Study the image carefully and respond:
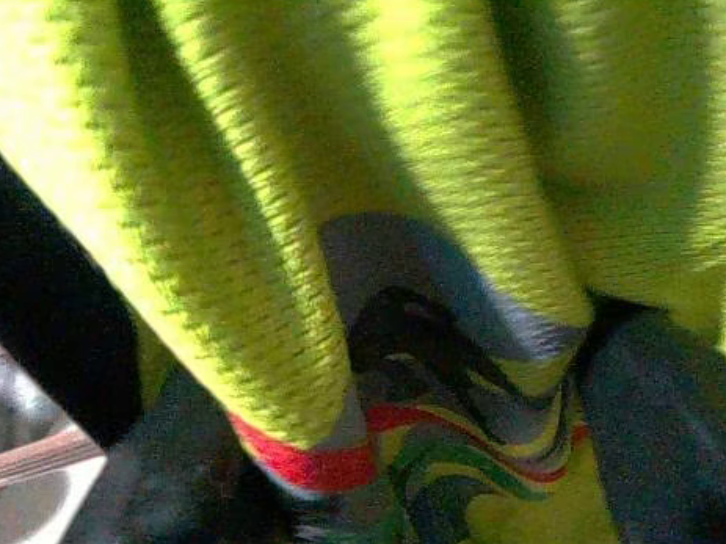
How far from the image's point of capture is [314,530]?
0.07 m

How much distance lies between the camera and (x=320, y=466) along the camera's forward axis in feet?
0.22

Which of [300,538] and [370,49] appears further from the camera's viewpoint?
[300,538]

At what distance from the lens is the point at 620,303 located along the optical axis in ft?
0.26

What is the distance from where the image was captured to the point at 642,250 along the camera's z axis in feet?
0.23

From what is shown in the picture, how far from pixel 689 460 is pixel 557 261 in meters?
0.02

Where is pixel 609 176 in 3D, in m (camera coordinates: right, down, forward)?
(0.025, -0.010, 0.063)

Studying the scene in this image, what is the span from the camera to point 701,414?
62 mm

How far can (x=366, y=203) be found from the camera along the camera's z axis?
0.06m

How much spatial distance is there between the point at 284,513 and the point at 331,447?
0.039 feet

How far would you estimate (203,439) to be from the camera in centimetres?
6.1

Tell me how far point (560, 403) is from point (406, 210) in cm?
4.1

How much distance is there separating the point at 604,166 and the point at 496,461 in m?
0.05

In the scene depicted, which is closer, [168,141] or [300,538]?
[168,141]

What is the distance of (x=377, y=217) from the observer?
2.57 inches

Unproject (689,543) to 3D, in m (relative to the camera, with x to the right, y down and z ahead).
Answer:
(0.032, 0.026, 0.060)

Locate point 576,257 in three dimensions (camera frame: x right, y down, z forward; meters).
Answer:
(0.024, -0.002, 0.071)

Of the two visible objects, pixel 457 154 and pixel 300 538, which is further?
pixel 300 538

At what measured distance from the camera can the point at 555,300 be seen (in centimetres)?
7.0
